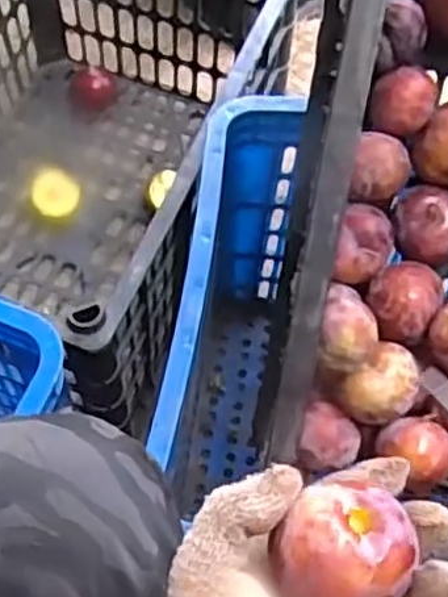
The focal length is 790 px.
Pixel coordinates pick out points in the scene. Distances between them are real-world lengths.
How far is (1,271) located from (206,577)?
690mm

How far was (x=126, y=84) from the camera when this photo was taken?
106.2 centimetres

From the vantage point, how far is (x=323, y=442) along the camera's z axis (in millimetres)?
586

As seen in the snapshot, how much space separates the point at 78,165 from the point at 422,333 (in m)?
0.568

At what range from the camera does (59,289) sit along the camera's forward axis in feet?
3.039

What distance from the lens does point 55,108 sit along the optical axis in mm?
1055

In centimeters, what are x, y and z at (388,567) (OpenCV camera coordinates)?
(6.8, 11.2, 32.4)

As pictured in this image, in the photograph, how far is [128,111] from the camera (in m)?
1.058

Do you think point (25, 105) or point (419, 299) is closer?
point (419, 299)

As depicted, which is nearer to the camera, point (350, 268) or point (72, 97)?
point (350, 268)

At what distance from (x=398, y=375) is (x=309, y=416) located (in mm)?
71

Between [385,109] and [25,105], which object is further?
[25,105]

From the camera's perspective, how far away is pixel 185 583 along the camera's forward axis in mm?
315

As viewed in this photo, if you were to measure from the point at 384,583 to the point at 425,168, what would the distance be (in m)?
0.370

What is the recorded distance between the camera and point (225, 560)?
0.320 m

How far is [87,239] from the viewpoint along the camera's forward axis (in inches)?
37.56

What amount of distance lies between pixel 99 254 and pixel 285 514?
652 millimetres

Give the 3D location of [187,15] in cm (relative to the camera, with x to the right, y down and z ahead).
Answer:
(-4.5, -32.6, 95.7)

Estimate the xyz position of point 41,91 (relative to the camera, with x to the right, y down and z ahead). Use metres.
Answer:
(-0.244, -0.272, 1.070)

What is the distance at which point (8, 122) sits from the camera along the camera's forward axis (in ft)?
3.423

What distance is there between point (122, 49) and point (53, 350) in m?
0.599

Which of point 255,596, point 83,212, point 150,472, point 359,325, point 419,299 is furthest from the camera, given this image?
point 83,212

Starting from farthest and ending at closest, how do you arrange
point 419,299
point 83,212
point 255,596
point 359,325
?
point 83,212
point 419,299
point 359,325
point 255,596
